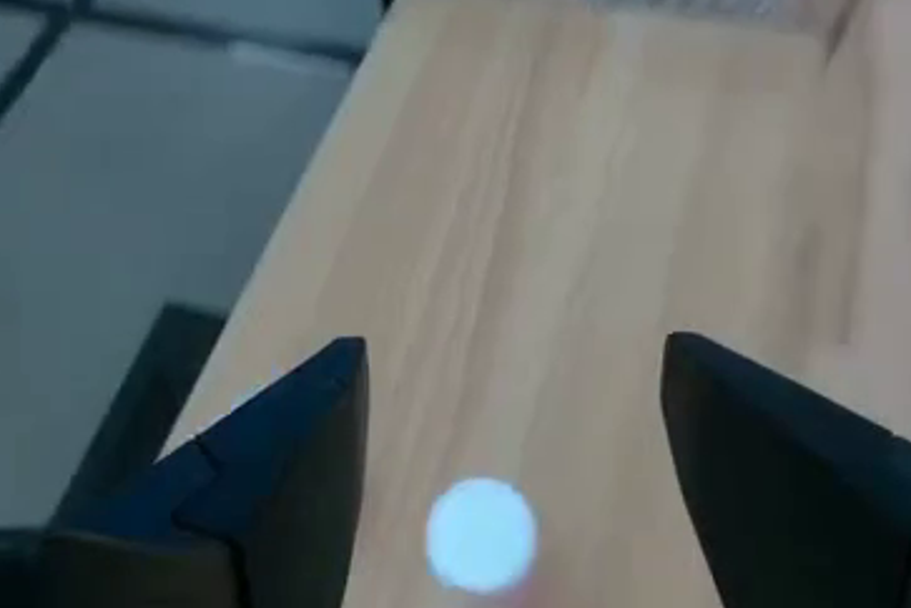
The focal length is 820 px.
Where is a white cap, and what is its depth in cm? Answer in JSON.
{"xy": [478, 523], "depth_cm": 19.6}
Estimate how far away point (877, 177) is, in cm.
46.4
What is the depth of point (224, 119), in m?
1.62
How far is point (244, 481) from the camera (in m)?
0.07
